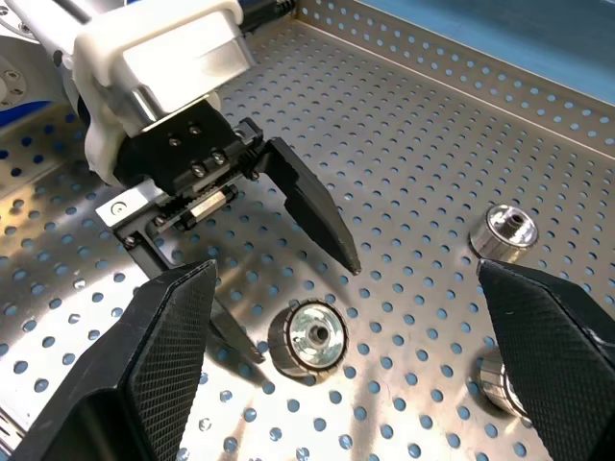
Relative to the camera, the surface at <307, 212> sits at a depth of 0.189 m.
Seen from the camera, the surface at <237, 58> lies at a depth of 0.114 m.
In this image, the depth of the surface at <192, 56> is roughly 0.108 m.
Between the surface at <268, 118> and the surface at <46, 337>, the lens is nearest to the surface at <46, 337>.
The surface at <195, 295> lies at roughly 0.088 m from the camera.
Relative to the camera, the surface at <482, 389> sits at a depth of 0.205 m.
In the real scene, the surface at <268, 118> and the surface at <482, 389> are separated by 0.240 m, point to point.
